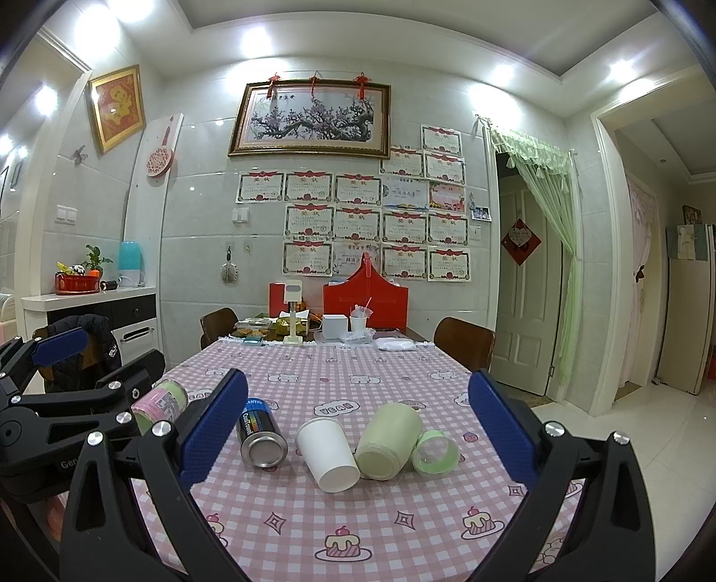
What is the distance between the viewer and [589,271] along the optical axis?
1.605 m

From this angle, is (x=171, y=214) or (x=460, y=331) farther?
(x=171, y=214)

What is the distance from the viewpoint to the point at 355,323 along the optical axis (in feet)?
3.724

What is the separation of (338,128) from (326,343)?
1233 mm

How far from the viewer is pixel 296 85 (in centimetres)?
138.1

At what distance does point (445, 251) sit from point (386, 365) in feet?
3.254

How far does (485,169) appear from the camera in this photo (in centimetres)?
154.8

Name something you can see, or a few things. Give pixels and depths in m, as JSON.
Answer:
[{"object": "table", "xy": [358, 528], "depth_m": 0.219}, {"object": "can", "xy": [261, 437], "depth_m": 0.306}]

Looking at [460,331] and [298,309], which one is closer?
[460,331]

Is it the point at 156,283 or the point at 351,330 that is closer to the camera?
the point at 351,330

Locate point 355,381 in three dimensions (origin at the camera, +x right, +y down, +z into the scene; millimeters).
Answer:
(-3, 222, 669)

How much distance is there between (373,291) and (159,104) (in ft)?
6.839

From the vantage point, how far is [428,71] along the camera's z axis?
4.802 feet

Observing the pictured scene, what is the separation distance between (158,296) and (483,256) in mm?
2049

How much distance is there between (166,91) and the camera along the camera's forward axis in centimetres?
128.2

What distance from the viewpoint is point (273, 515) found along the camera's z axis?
22.4cm

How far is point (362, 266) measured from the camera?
142.2 cm

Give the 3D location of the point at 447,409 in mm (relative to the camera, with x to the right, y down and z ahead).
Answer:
(186, 239, 512)
